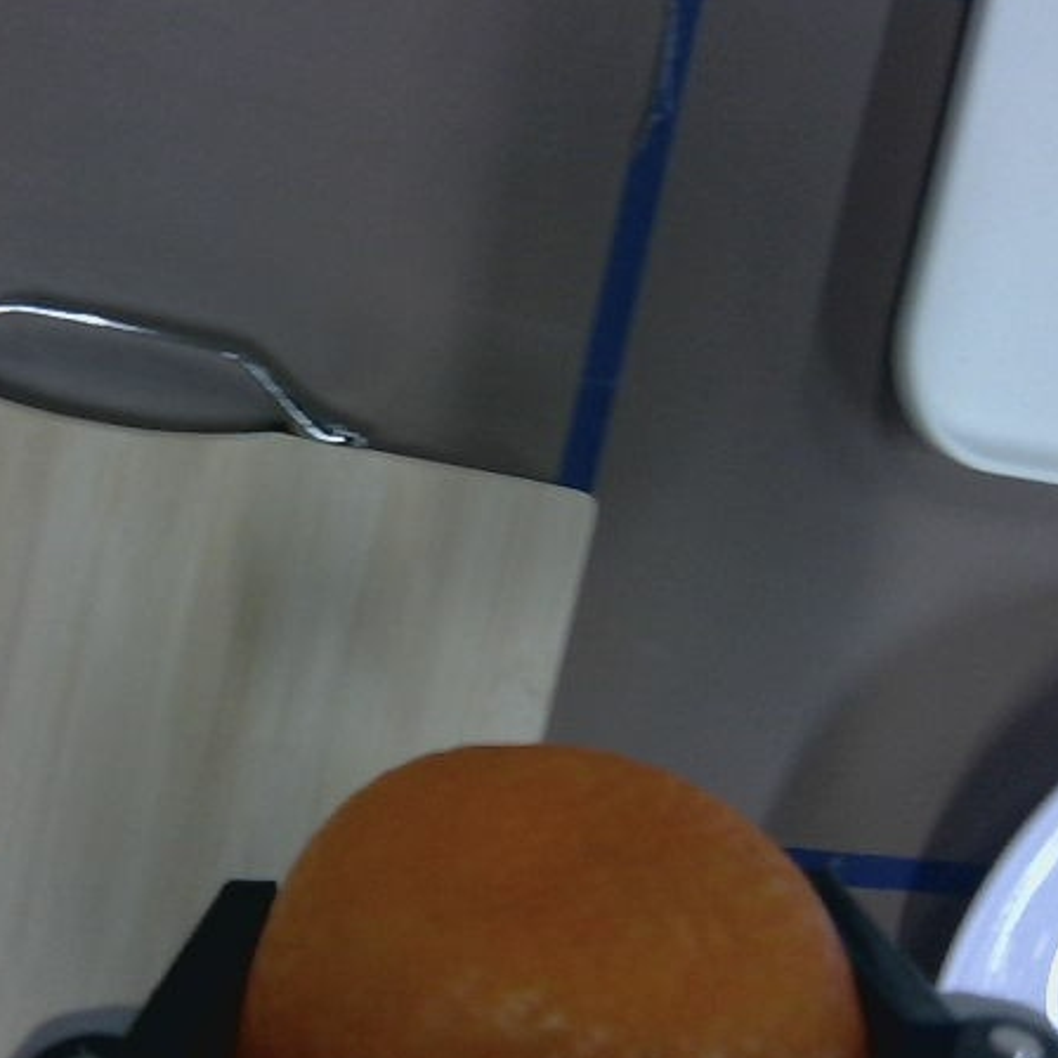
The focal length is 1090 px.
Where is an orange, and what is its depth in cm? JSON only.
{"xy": [553, 922], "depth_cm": 10.9}
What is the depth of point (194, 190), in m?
0.246
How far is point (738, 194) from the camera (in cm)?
27.2
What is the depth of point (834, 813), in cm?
30.4
